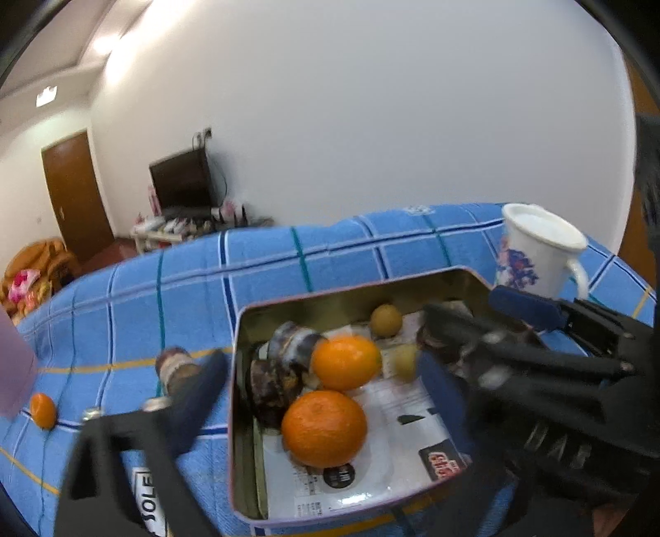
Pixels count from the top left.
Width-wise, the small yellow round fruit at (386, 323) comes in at 2.7 cm.
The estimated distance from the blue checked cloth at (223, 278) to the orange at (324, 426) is 17.5 cm.
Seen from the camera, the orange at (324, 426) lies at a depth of 11.3 cm.
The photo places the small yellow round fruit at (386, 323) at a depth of 19.6 cm.
